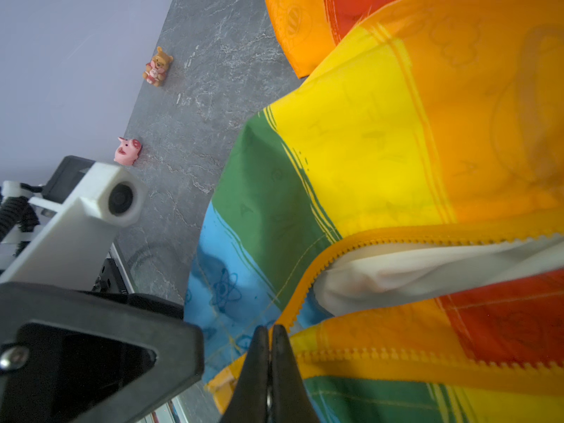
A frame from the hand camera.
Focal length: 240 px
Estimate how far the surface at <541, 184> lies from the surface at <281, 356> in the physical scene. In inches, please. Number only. 4.1
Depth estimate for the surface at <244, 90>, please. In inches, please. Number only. 9.0
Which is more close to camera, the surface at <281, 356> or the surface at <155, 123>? surface at <281, 356>
